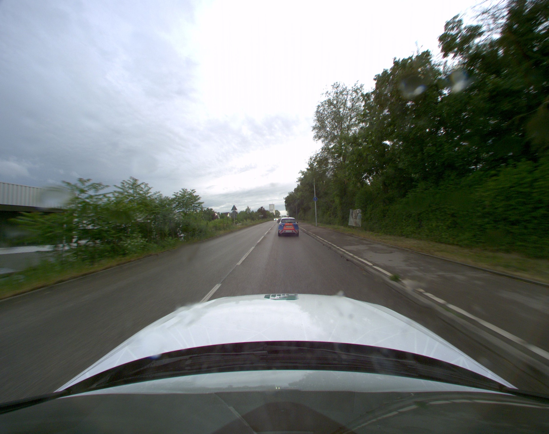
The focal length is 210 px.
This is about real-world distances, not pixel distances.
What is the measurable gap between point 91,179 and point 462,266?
38.4 ft

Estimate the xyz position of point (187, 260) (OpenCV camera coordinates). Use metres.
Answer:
(-3.35, 1.65, 7.63)

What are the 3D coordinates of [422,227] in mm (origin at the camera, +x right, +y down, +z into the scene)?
(6848, 562, 9783)

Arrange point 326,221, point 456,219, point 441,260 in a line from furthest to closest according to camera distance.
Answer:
point 326,221
point 456,219
point 441,260

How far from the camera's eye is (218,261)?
7.42m

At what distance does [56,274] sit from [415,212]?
43.4 feet

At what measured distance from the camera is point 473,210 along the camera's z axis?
22.8ft

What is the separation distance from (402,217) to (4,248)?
2613 cm

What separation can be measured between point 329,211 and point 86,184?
2822 cm

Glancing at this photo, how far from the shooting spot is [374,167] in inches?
515

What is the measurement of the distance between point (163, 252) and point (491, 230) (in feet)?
40.3

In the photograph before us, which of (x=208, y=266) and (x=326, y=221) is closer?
(x=208, y=266)

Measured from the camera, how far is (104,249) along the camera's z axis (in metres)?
7.41

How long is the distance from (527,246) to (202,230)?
16.7 m

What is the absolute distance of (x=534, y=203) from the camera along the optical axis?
533 centimetres

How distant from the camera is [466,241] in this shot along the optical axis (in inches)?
284

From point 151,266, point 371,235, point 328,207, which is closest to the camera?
point 151,266

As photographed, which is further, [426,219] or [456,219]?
[426,219]

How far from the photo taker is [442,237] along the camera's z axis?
27.7ft

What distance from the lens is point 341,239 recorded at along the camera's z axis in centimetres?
1236

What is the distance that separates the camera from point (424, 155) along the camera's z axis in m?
8.98

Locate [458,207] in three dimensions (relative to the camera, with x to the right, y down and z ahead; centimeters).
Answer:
(668, -32, 761)
